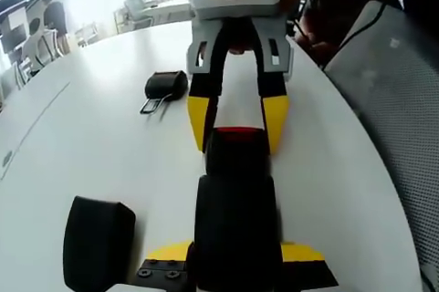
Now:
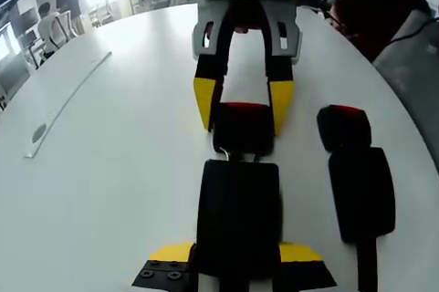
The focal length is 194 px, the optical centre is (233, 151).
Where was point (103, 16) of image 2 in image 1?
[89, 36]
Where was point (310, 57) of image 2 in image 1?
[242, 70]
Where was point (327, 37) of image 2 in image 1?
hidden
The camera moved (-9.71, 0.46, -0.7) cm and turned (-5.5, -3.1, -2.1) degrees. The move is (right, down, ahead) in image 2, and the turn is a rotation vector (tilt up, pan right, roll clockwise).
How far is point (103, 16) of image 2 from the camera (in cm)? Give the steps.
Match in image 1: (89, 36)
Lens distortion: too large to triangulate
Depth ≈ 250.0 cm
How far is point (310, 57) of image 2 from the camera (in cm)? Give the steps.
Match in image 1: (242, 70)
Lens distortion: too large to triangulate
Depth ≈ 28.5 cm
